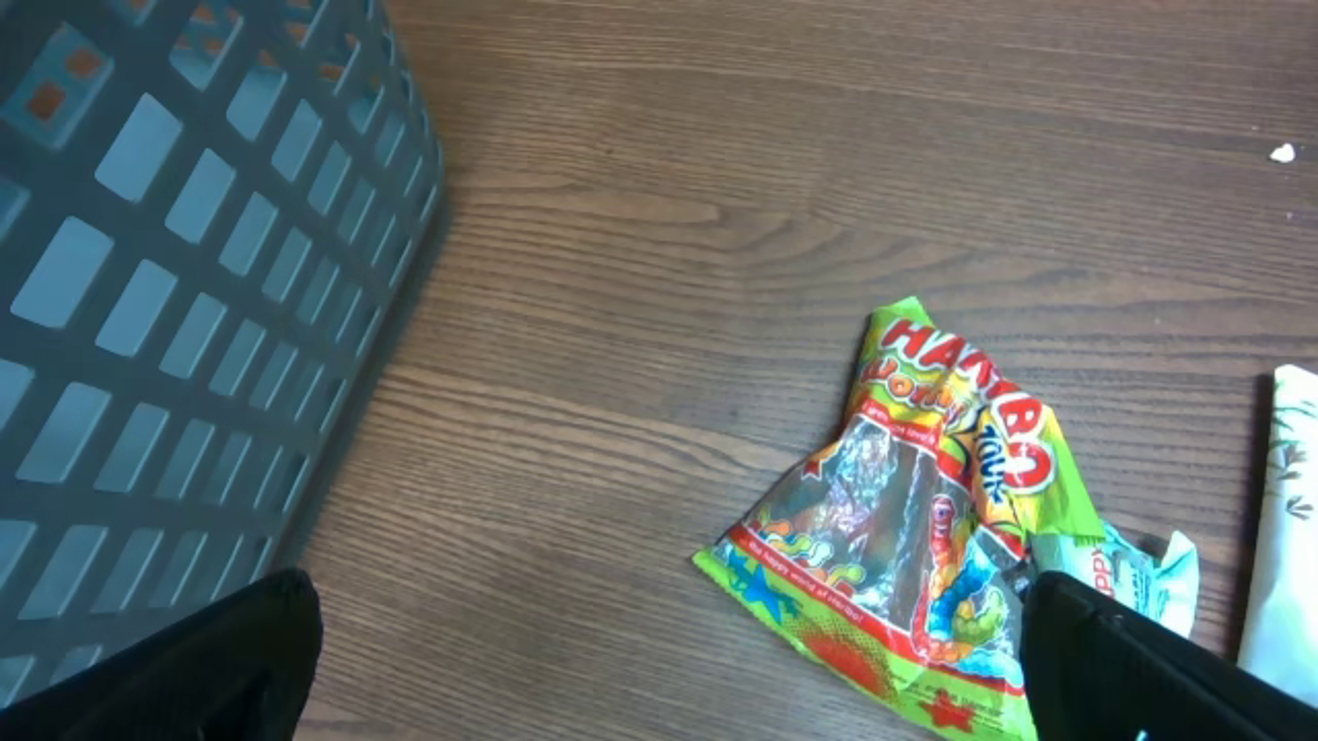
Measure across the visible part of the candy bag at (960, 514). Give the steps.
True size ~ 13.4 cm
Edge pixels: (842, 674), (1040, 406)
Apparent size = sqrt((1040 - 842)**2 + (674 - 406)**2) = 333 px
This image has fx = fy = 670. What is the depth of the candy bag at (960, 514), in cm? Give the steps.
Depth = focal length * true size / apparent size = 670 * 13.4 / 333 = 27.0 cm
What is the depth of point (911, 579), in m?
0.263
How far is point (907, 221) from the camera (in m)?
0.349
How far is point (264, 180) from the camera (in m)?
0.215
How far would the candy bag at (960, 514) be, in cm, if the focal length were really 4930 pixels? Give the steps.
Depth = focal length * true size / apparent size = 4930 * 13.4 / 333 = 198.4 cm
